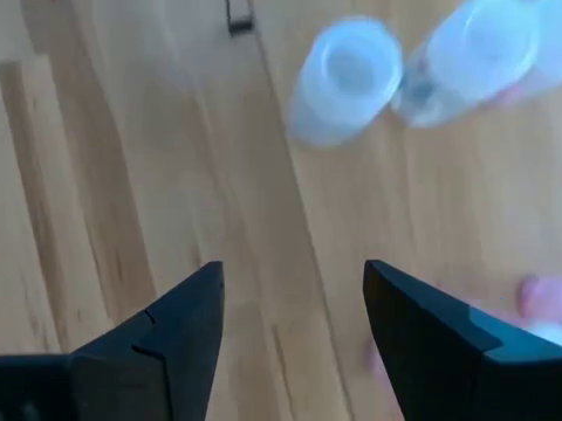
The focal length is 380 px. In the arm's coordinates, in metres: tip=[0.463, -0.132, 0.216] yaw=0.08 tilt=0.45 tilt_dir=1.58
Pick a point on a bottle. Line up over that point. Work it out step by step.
Bottle: pixel (475, 54)
Spot straight below the gripper: (268, 255)
Error right in the picture ~ 0.062 m
Error up in the picture ~ 0.073 m
Picture right, in the arm's axes = (cos(yaw), sin(yaw)) = (cos(0.08), sin(0.08)) = (0.997, 0.080)
Picture up, in the arm's axes = (-sin(yaw), cos(yaw)) = (-0.080, 0.997)
Move = error right * picture right + error up * picture up = 0.062 * (0.997, 0.080) + 0.073 * (-0.080, 0.997) = (0.056, 0.078) m
New position = tip + move = (0.463, -0.132) + (0.056, 0.078) = (0.519, -0.054) m
Length of the move = sqrt(0.056**2 + 0.078**2) = 0.096 m
Already lined up (within 0.02 m)? 0.096 >= 0.02, so no
